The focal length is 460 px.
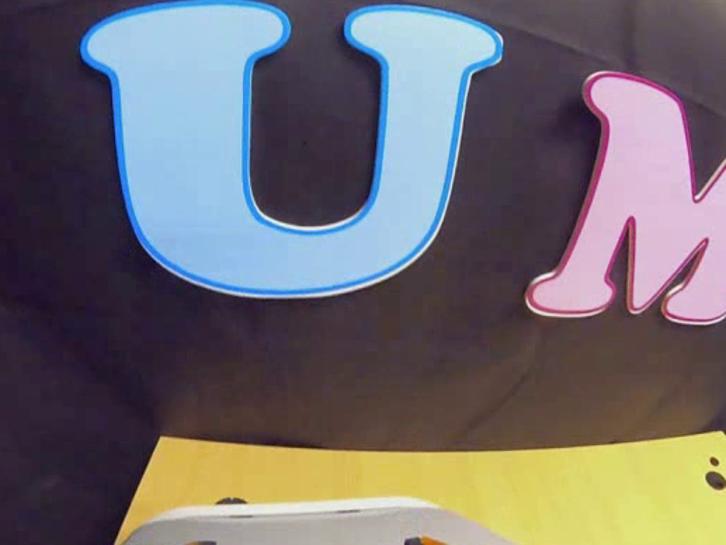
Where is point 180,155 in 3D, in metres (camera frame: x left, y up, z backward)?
(0.147, 0.116, -0.343)

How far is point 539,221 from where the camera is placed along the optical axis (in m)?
0.417

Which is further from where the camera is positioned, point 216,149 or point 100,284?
point 100,284

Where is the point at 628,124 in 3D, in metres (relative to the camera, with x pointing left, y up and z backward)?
(-0.259, 0.173, -0.361)

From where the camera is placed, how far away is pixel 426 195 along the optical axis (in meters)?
0.393

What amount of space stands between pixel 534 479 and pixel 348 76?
67.5 cm

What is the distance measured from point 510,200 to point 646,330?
0.305 metres

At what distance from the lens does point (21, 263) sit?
0.376 meters

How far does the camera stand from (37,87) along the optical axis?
0.930 feet

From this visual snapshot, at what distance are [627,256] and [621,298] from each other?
66 millimetres

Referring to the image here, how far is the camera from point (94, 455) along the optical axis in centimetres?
53.9

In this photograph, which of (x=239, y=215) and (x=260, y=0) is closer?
(x=260, y=0)

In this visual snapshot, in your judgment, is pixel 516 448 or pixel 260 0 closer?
pixel 260 0

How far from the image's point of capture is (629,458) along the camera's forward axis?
2.154 feet

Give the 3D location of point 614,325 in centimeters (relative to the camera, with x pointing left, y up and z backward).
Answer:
(-32.0, -6.2, -50.3)

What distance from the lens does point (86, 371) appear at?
1.542 feet

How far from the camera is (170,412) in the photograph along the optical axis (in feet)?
1.754

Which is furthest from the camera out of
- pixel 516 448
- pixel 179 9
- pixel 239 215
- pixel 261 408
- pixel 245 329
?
pixel 516 448

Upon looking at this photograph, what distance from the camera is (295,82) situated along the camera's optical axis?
33.1 cm

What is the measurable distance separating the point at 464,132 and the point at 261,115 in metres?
0.169

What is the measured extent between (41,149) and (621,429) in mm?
914

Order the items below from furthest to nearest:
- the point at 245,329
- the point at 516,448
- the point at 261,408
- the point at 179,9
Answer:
1. the point at 516,448
2. the point at 261,408
3. the point at 245,329
4. the point at 179,9

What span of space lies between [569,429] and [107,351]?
2.242ft
